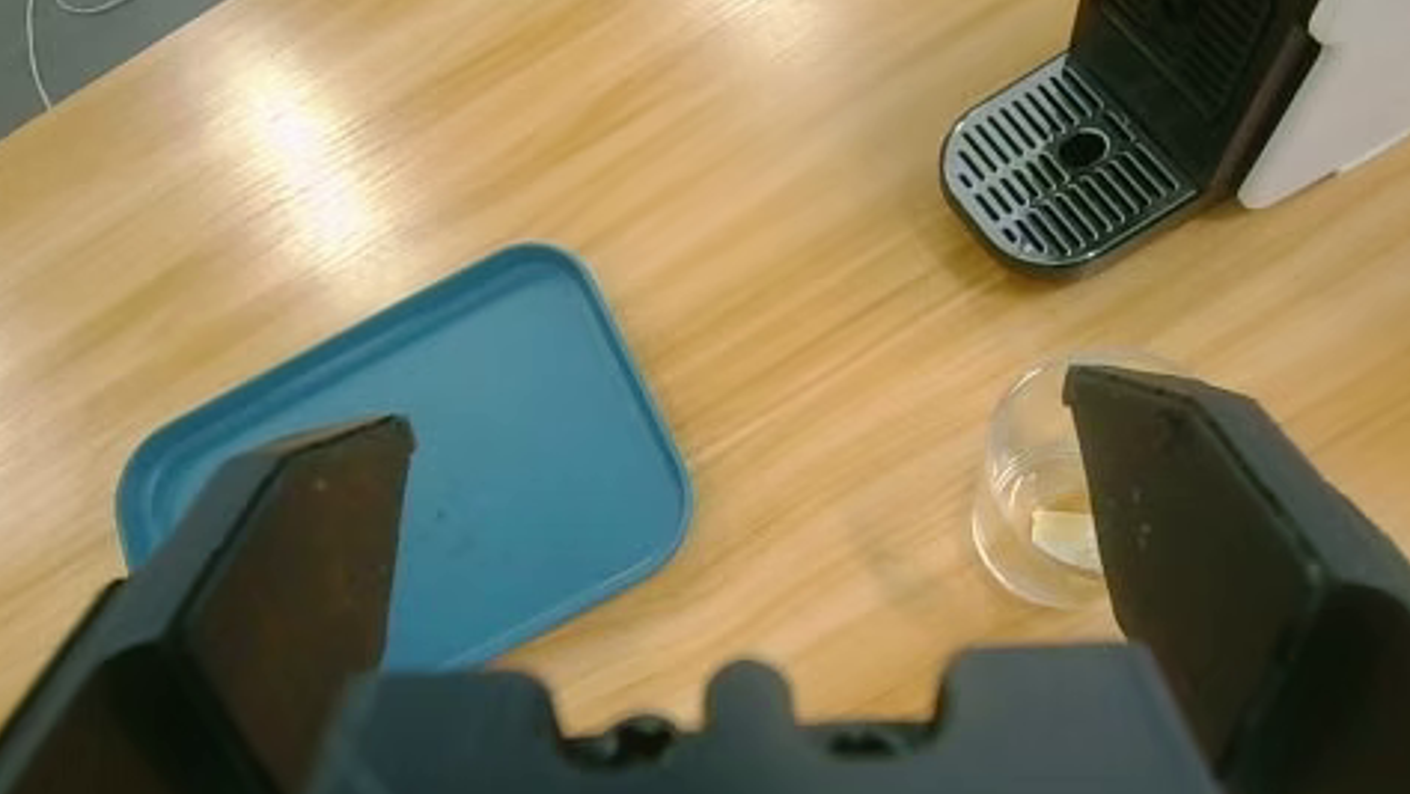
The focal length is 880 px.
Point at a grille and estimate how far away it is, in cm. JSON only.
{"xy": [1051, 170], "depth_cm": 35.3}
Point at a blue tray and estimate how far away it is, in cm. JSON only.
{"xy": [548, 489], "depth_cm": 37.5}
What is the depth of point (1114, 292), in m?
0.36
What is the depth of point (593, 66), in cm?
43.7
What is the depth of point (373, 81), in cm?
45.8
